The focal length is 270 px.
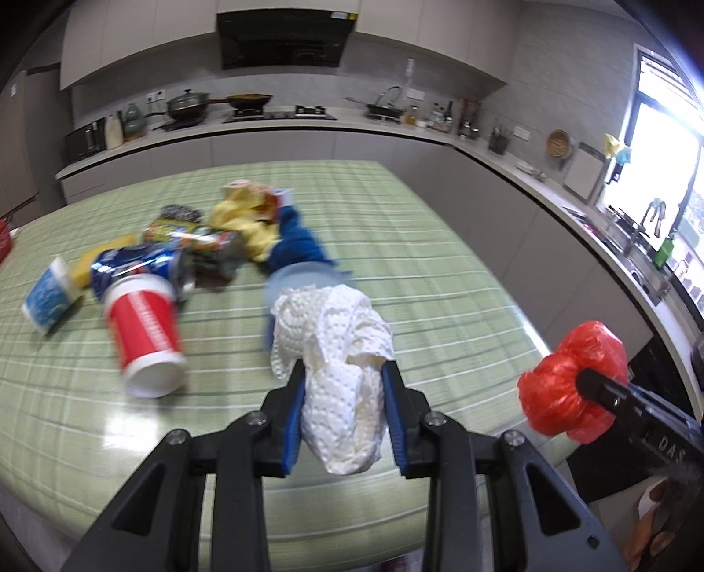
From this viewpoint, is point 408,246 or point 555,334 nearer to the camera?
point 408,246

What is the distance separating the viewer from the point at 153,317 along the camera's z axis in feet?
0.554

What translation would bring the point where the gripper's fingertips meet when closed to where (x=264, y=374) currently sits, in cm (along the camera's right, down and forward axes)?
(-6.5, 2.7, 8.1)

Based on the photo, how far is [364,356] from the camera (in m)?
0.105

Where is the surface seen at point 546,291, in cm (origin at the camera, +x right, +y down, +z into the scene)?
(106.7, -4.2, 110.8)

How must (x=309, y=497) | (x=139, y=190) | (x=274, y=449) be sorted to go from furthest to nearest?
(x=139, y=190)
(x=309, y=497)
(x=274, y=449)

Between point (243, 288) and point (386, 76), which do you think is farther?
point (386, 76)

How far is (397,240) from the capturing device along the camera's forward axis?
1.238 ft

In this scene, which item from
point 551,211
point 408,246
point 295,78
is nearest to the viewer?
point 408,246

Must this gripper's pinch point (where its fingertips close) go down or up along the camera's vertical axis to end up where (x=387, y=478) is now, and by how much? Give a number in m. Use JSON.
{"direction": "down", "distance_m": 0.094}

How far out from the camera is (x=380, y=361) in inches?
4.24

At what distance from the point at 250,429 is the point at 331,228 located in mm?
343

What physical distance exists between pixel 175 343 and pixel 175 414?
0.059 meters

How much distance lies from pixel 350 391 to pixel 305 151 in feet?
5.697

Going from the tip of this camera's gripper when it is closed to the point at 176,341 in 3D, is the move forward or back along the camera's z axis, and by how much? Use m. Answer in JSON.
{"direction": "forward", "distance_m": 0.045}

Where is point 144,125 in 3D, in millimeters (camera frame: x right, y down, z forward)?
(-1549, -1363, 1325)

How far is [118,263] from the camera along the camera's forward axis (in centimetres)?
19.7

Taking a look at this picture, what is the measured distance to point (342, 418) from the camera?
0.086 metres

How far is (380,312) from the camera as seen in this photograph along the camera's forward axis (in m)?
0.277

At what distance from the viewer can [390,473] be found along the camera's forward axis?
0.163m

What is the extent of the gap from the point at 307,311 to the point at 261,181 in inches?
18.69

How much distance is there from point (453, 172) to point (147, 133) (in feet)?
7.704

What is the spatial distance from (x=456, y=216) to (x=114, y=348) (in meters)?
2.015

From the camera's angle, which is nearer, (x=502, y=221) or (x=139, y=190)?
(x=139, y=190)

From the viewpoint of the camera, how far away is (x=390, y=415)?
0.087m

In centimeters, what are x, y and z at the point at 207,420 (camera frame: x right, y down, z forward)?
(-10.4, 9.3, 17.4)

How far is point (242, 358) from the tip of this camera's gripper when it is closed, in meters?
0.124
